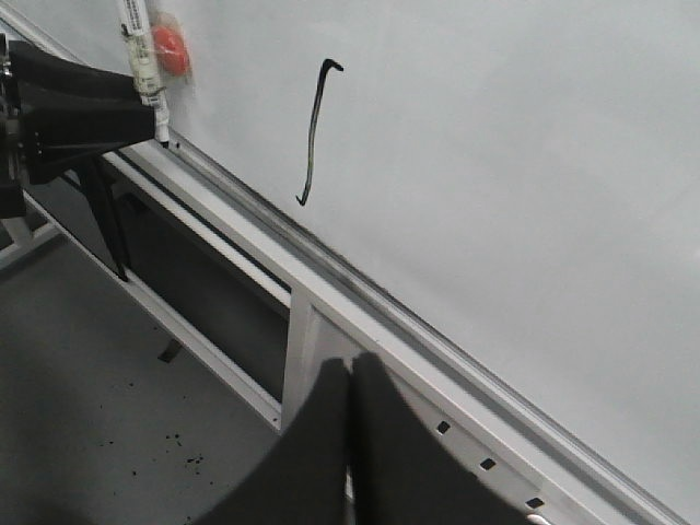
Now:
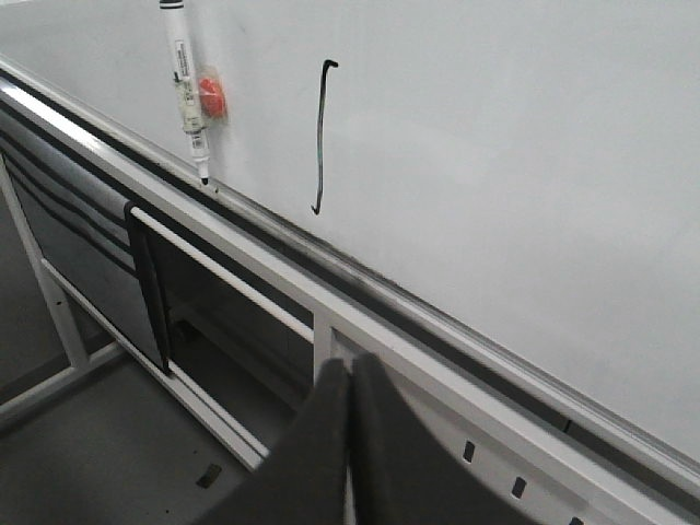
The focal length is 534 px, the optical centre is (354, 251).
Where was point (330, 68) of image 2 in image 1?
[332, 70]
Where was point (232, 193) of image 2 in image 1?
[197, 152]
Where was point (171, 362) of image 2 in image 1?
[128, 271]
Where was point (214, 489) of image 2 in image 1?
[176, 364]
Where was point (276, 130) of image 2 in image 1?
[256, 110]
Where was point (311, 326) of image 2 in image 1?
[287, 293]
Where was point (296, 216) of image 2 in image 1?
[278, 199]
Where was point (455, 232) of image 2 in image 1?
[465, 274]
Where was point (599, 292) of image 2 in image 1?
[615, 371]
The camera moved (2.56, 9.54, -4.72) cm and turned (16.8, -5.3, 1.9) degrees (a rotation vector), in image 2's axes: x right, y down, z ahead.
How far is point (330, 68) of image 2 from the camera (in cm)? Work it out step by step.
Same point in image 1: (332, 70)
Lens distortion: small
With the camera's turn undone = (332, 70) rotated by (-16.8, 5.3, -1.9) degrees = (378, 233)
Parallax in y = 233 - 68 = 165 px
Pixels from centre = 233 - 251 = -18 px
Depth = (focal length × move down - pixels from centre × move ahead) / parallax = (534 × 9.54 - (-18) × (-4.72)) / 165 = (5094.36 - 84.96) / 165 = 5009.4 / 165 = 30.4 cm
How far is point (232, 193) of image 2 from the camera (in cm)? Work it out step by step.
Same point in image 1: (197, 152)
Lens distortion: small
With the camera's turn undone = (197, 152) rotated by (-16.8, 5.3, -1.9) degrees = (250, 315)
Parallax in y = 315 - 193 = 122 px
Pixels from centre = 315 - 251 = 64 px
Depth = (focal length × move down - pixels from centre × move ahead) / parallax = (534 × 9.54 - 64 × (-4.72)) / 122 = (5094.36 - (-302.08)) / 122 = 5396.44 / 122 = 44.2 cm
